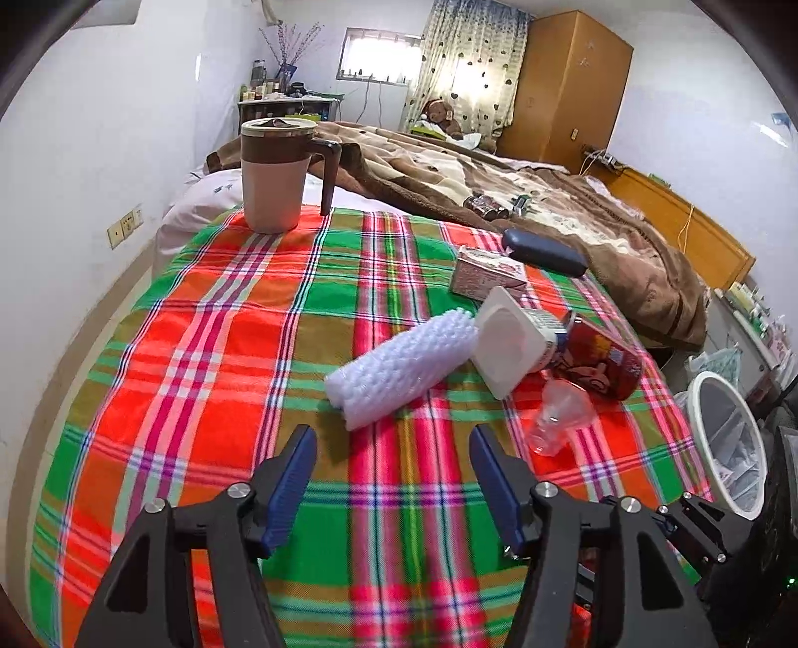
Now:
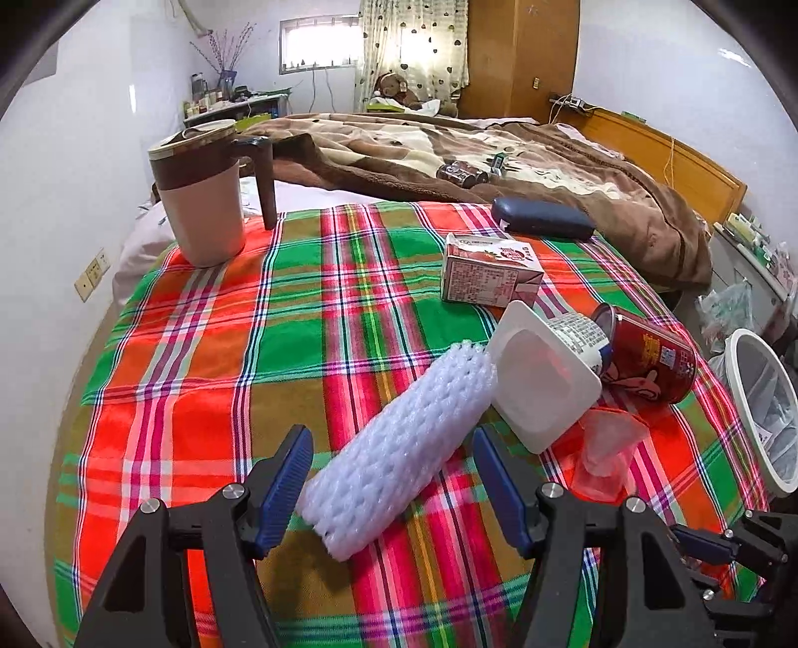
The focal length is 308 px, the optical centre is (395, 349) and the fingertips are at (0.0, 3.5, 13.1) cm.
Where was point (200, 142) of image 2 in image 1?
[286, 133]
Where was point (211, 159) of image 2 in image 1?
[291, 148]
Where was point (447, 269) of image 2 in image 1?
[455, 269]
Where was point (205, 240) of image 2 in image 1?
[269, 211]
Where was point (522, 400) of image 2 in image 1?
[494, 360]
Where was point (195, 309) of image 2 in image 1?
[253, 260]
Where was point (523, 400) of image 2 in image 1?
[495, 360]
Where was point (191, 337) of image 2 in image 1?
[250, 278]
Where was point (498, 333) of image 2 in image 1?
[484, 308]
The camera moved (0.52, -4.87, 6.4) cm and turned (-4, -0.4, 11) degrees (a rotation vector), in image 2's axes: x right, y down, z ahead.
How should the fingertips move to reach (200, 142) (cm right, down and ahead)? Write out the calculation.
Same point in image 1: (286, 133)
Lens distortion: too large to triangulate
Depth ≈ 16.4 cm
Right of the camera ≈ -15.5 cm
Down from the camera ≈ -16.5 cm
From the fingertips = (right, down, depth) - fingertips = (-15.5, -16.5, 16.4) - (0.0, 3.5, 13.1) = (-15.5, -20.0, 3.3) cm
Between the fingers? no
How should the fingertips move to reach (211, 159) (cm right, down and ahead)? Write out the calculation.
Same point in image 1: (291, 148)
Lens distortion: too large to triangulate
Depth ≈ 18.0 cm
Right of the camera ≈ -15.0 cm
Down from the camera ≈ -15.5 cm
From the fingertips = (right, down, depth) - fingertips = (-15.0, -15.5, 18.0) - (0.0, 3.5, 13.1) = (-15.0, -19.0, 4.9) cm
Between the fingers? no
